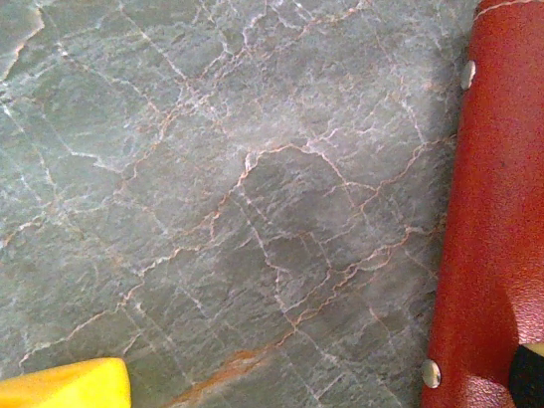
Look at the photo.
- How much more must the gripper move forward for its fingers to be level with the red card holder at (540, 254), in cm? Round it.
- 1cm
- To center the gripper's aim on the red card holder at (540, 254), which vertical direction in the camera picture?
A. down
B. up
- B
- Is the red card holder at (540, 254) sitting left or right of the fingertips?
A. right
B. left
- A
- Tell me which way, left or right, the TCP should go for the small metal stud at (432, 375).
A. left
B. right
- B
- Could you estimate how far the small metal stud at (432, 375) is from the camera?
A. 10cm
B. 6cm
- A
